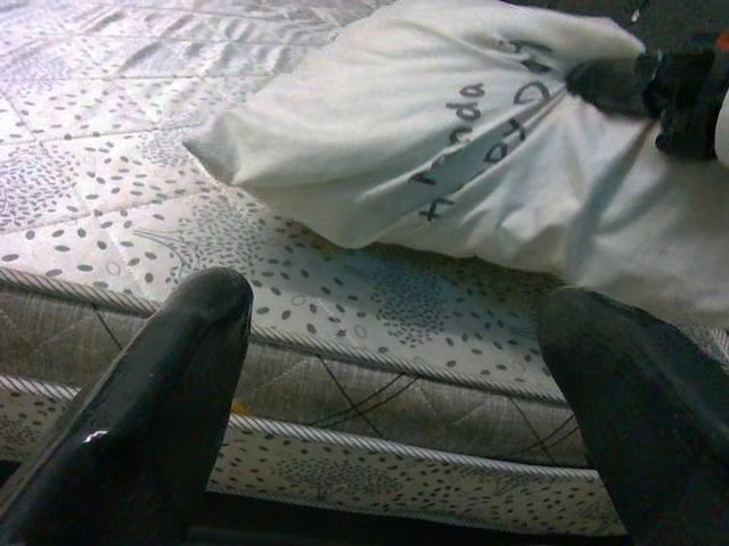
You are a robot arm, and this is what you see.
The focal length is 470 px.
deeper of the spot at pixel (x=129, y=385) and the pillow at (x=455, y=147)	pillow at (x=455, y=147)
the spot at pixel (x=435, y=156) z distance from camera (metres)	0.296
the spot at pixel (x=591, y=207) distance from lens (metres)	0.296
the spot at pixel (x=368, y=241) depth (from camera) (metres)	0.334
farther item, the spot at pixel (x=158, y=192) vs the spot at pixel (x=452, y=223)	spot at pixel (x=158, y=192)
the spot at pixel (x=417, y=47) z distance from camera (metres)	0.321
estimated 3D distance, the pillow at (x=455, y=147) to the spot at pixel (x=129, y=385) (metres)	0.266
